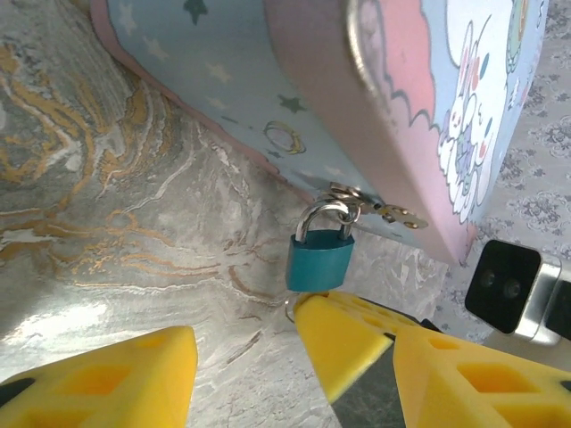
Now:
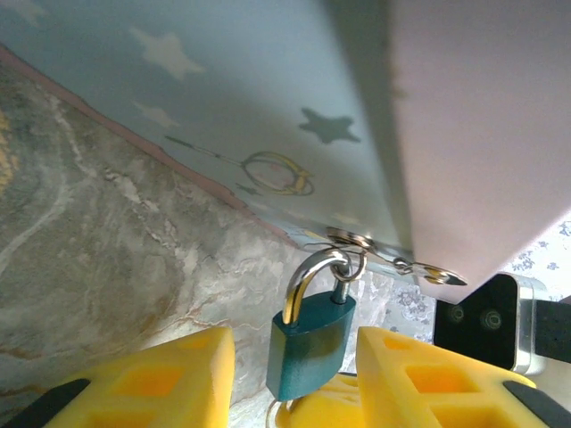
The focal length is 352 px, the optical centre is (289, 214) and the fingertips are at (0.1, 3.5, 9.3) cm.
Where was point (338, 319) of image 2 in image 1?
[339, 247]
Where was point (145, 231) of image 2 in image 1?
[231, 184]
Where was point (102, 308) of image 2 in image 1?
[204, 228]
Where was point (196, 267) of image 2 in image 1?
[260, 215]
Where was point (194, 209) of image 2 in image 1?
[260, 174]
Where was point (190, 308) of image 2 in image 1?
[255, 244]
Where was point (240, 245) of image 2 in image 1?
[291, 206]
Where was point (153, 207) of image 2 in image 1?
[236, 169]
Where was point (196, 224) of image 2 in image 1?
[261, 185]
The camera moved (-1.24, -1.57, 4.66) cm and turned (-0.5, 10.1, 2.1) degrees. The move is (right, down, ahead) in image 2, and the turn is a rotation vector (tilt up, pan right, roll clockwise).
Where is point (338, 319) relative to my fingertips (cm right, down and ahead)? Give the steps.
Same point in image 1: (339, 247)
Lens distortion: small
Corrected for the turn = (339, 247) rotated by (0.5, -10.1, -2.1) degrees = (278, 243)
Shift in y = 243 − 319 = -76 px
Pixels from centre = 243 − 214 = 29 px
Depth = (focal length × move down − pixels from centre × move ahead) ÷ shift = (352 × (-1.57) − 29 × 4.66) ÷ (-76) = (-552.64 − 135.14) ÷ (-76) = -687.78 ÷ (-76) = 9.0 cm
Right of the camera = (x − centre x) × depth ÷ focal length = (338 − 289) × 9.0 ÷ 352 = 1.3 cm
Down from the camera = (y − centre y) × depth ÷ focal length = (319 − 214) × 9.0 ÷ 352 = 2.7 cm
Offset = (right, down, depth) − fingertips = (1.3, 2.7, 9.0) − (0.1, 3.5, 9.3) = (1.2, -0.8, -0.3) cm
Between the fingers? yes
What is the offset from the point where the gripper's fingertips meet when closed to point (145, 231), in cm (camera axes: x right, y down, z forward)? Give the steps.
Same point in image 1: (231, 184)
Lens distortion: small
Corrected for the turn = (231, 184) rotated by (0.5, -10.1, -2.1) degrees = (163, 183)
Shift in y = 183 − 231 = -48 px
Pixels from centre = 183 − 214 = -31 px
Depth = (focal length × move down − pixels from centre × move ahead) ÷ shift = (352 × (-1.57) − (-31) × 4.66) ÷ (-48) = (-552.64 − (-144.46)) ÷ (-48) = -408.18 ÷ (-48) = 8.5 cm
Right of the camera = (x − centre x) × depth ÷ focal length = (145 − 289) × 8.5 ÷ 352 = -3.5 cm
Down from the camera = (y − centre y) × depth ÷ focal length = (231 − 214) × 8.5 ÷ 352 = 0.4 cm
Offset = (right, down, depth) − fingertips = (-3.5, 0.4, 8.5) − (0.1, 3.5, 9.3) = (-3.6, -3.1, -0.8) cm
Between the fingers? no
